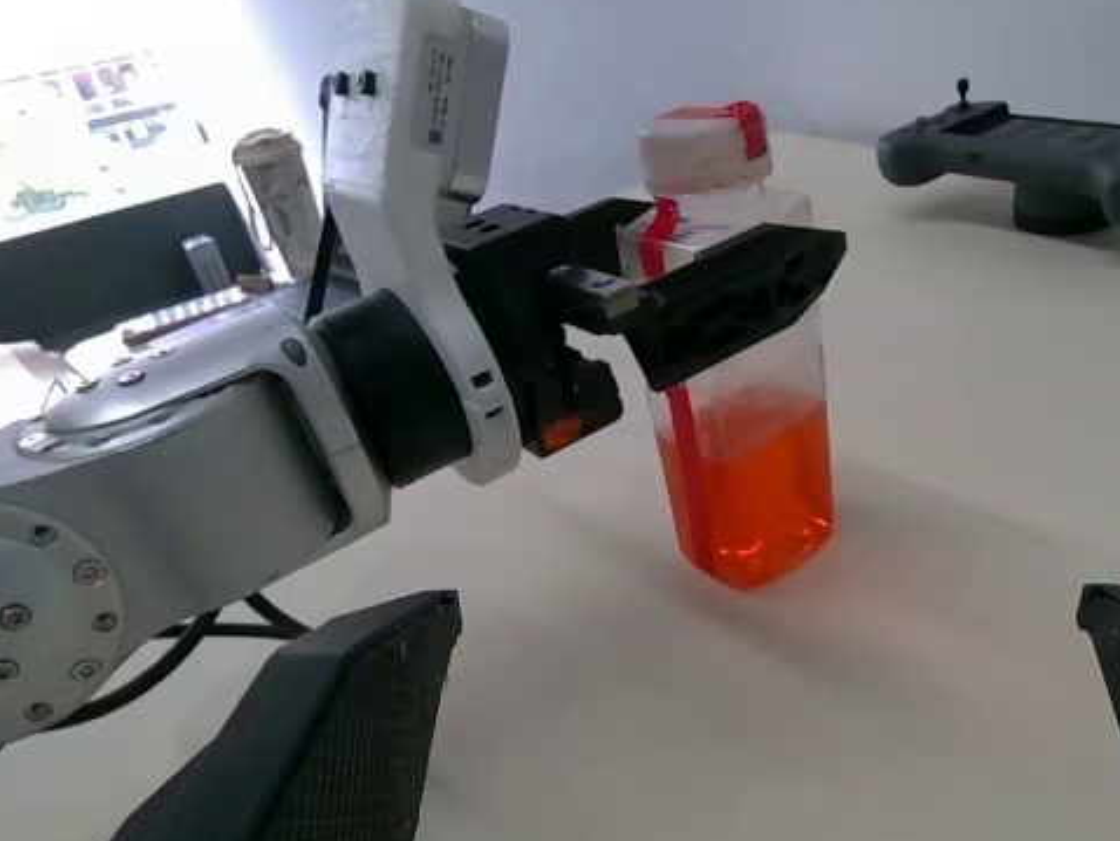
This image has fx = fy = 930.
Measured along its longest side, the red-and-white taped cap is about 3 centimeters.
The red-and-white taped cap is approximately 2 centimeters in width.
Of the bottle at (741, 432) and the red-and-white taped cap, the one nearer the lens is the red-and-white taped cap.
